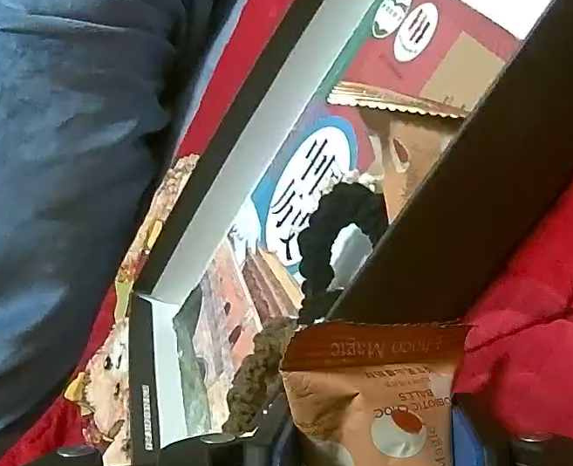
Query: What's the distance to the point at 22,248 from the camera position in mm? A rough figure will do. Just the number.
Result: 644
Query: Please tell me the depth of the point at 126,72 as seen from the camera. Report lengths in mm. A rough figure will do. Just the number.
Result: 691
Query: Can you tell if the point at 121,440 is closer to the camera than the point at 427,224? Reply YES or NO.
Result: NO.
Query: Is the point at 55,311 at less than 1000 mm from the camera? Reply YES or NO.
Result: YES.
Query: From where this photo was taken, how far away is the point at 508,16 in mm? A rough figure will do. Just the number.
Result: 228
Query: the depth at the point at 492,161 in mm? A rough figure will do. Just the number.
Result: 170
